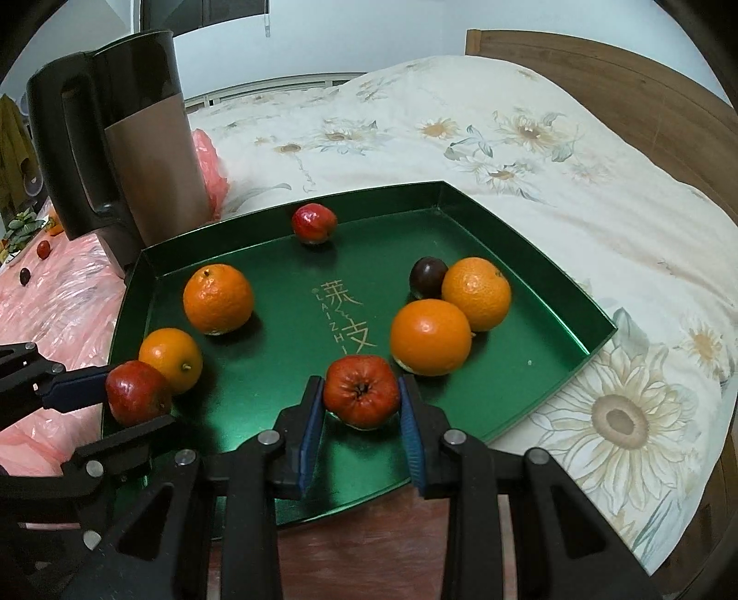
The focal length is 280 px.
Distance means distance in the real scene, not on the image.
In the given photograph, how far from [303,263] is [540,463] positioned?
0.648 feet

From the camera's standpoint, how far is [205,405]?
132 millimetres

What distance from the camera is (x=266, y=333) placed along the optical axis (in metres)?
0.167

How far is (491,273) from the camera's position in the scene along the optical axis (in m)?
0.150

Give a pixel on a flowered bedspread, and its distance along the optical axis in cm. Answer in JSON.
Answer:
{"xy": [507, 138], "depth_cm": 40.4}

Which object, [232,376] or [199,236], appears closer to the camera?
[232,376]

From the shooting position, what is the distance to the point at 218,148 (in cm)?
44.8

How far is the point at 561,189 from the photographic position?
0.318 metres

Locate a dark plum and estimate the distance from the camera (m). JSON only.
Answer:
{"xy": [427, 278], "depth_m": 0.174}

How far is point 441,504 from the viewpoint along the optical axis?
0.102 metres

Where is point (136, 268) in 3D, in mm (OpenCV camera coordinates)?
(-176, -32, 170)

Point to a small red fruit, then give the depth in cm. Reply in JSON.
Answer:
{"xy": [313, 223], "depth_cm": 21.0}

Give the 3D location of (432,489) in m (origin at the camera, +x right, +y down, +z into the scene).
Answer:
(0.020, 0.050, 0.065)

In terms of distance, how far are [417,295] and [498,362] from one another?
0.068m

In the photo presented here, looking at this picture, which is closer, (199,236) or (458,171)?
(199,236)

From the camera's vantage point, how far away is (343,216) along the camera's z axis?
24.8 cm

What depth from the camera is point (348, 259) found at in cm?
21.8

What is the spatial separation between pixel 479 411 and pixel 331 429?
7.7 cm

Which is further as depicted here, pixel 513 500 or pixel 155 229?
pixel 155 229

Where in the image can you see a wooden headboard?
(622, 93)

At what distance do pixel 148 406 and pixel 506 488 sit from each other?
133mm
